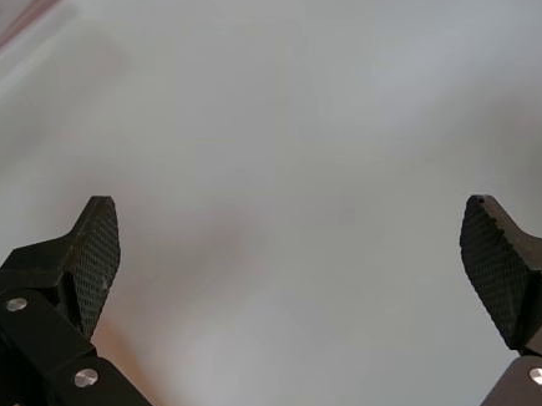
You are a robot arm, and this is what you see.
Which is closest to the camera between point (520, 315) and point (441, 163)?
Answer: point (520, 315)
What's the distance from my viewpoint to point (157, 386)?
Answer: 369 millimetres
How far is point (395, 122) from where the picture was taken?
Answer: 446 millimetres
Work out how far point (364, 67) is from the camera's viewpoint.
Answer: 441 millimetres
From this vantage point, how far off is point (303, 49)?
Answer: 424 millimetres
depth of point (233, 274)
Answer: 393 millimetres
